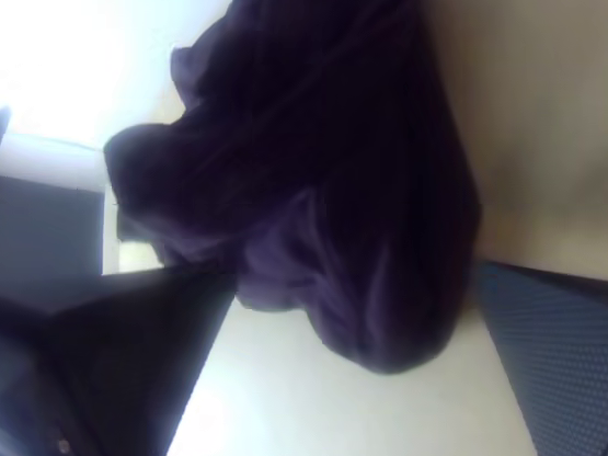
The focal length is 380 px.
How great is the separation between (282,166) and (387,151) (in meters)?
0.036

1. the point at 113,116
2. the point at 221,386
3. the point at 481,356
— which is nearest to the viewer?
the point at 481,356

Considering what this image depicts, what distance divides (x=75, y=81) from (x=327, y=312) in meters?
0.847

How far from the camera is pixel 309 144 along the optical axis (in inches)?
4.93

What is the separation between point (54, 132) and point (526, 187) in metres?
1.211

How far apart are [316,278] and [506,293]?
70 millimetres

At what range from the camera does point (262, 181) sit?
127 mm

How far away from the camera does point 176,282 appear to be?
0.266 ft

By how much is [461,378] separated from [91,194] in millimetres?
1808

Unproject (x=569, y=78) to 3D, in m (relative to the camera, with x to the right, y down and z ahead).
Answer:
(0.094, -0.051, 0.102)

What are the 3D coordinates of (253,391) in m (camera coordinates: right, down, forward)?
(-0.041, 0.125, 0.267)

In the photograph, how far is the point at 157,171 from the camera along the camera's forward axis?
129 mm

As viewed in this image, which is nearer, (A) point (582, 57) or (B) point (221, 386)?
(A) point (582, 57)

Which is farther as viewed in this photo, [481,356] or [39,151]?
[39,151]

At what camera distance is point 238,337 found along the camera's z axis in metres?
0.286

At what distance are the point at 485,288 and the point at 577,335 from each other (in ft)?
0.137

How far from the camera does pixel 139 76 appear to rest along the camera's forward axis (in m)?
0.708

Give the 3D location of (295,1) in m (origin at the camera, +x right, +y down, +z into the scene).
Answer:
(-0.006, -0.093, 0.137)

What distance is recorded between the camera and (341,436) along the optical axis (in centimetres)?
19.0

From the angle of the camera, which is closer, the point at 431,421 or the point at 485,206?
the point at 485,206

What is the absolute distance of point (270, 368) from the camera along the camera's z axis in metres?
0.248

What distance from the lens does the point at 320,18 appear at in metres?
0.133

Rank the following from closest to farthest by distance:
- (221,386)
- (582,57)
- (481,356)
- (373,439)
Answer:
(582,57), (481,356), (373,439), (221,386)
